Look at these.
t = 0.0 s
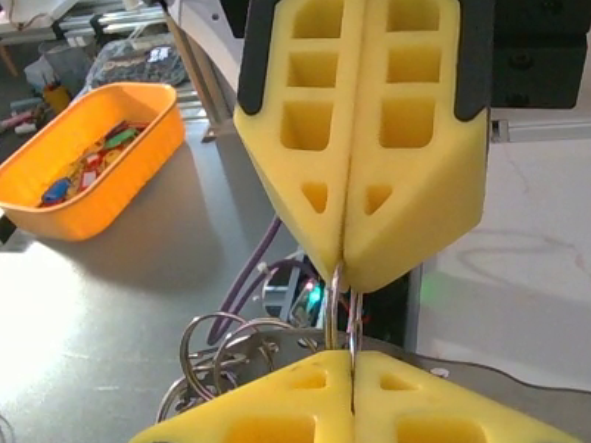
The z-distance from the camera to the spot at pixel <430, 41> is 4 inches.
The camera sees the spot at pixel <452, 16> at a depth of 4 inches.
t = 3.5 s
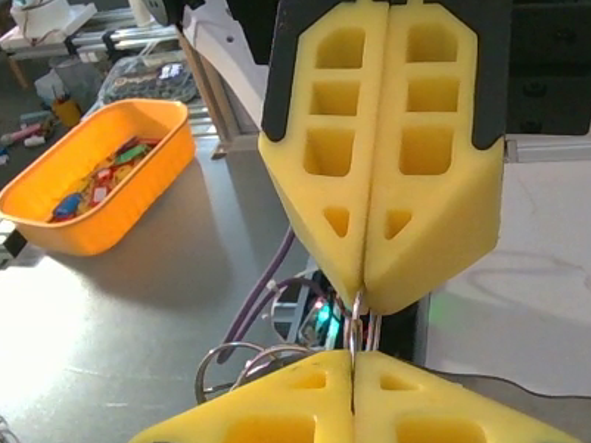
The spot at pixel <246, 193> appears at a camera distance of 28 inches.
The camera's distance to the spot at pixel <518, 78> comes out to 6 inches.
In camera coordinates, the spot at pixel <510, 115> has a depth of 6 inches.
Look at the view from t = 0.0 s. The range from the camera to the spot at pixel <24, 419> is 21 inches.
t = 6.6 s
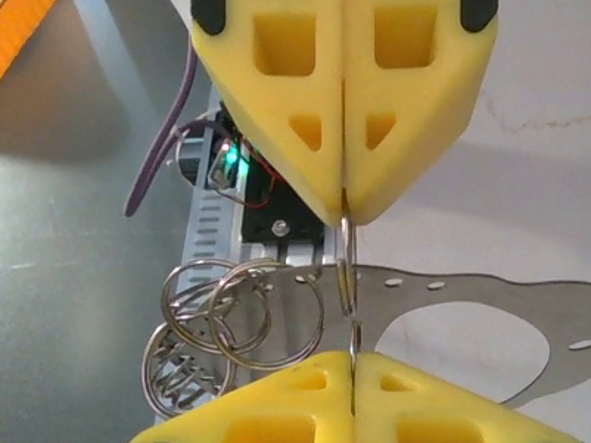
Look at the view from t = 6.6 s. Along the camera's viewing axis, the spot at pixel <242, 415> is 3 inches out.
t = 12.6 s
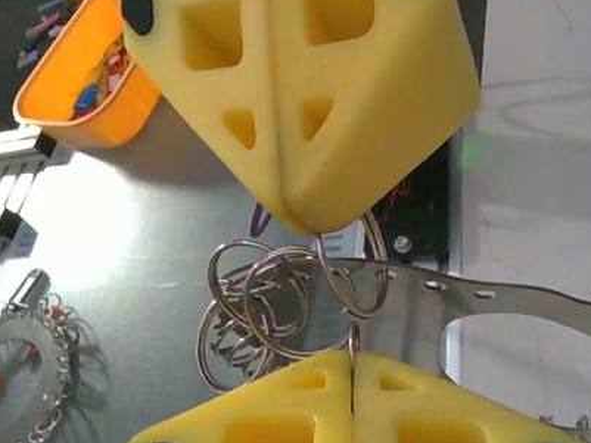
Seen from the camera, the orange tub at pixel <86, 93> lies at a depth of 29 inches.
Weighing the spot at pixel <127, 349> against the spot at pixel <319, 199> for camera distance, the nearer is the spot at pixel <319, 199>.
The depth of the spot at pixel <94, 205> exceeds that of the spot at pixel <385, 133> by 23 inches.
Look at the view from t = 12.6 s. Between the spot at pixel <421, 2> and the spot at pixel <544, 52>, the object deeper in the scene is the spot at pixel <544, 52>.
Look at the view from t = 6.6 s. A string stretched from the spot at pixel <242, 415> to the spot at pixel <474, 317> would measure 15 inches.
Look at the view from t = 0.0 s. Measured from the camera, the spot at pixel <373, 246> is 4 inches away.
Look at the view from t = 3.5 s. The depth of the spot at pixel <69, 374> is 23 inches.
